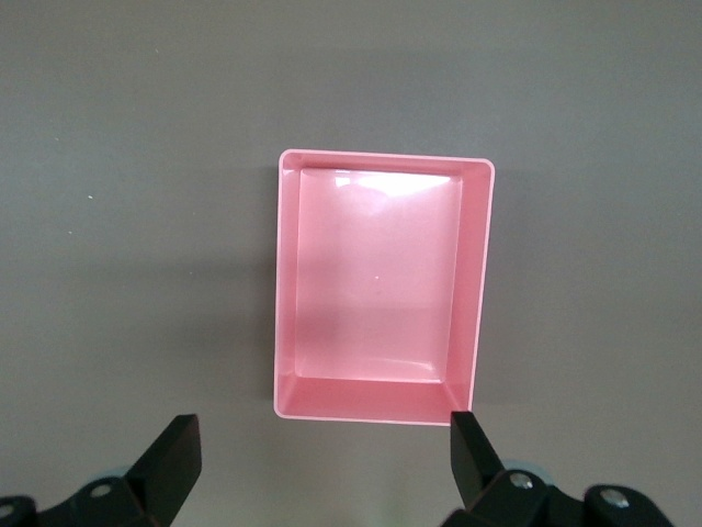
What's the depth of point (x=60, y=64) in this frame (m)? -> 0.551
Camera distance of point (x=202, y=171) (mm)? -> 571
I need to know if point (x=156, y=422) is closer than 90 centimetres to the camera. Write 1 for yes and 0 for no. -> 1
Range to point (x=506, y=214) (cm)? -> 57.6
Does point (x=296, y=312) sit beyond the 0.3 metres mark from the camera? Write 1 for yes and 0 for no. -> 1
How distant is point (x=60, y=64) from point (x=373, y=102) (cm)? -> 41.3
